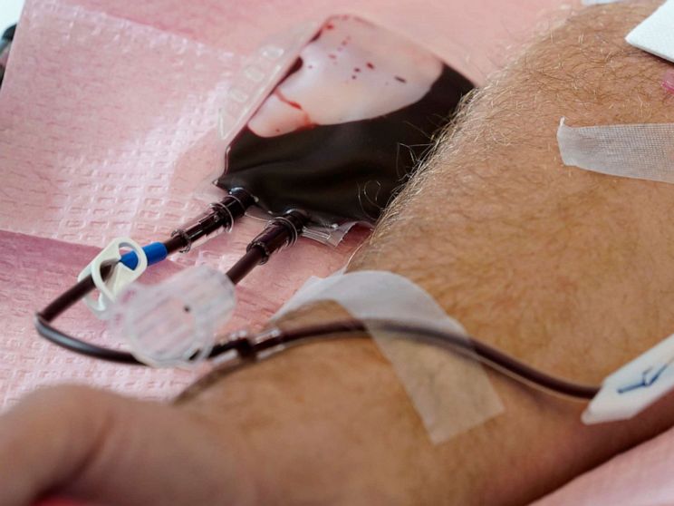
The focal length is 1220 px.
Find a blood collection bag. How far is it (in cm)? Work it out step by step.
Location: (338, 121)
Edges: (226, 189), (441, 61)
Size in pixels = sqrt((441 - 226)^2 + (189 - 61)^2) = 250 px
True size ≈ 9.6 cm
Depth = focal length * true size / size in pixels = 1220 * 9.6 / 250 = 46.8 cm
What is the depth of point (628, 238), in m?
0.37
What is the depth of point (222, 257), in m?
0.44
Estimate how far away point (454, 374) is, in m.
0.33
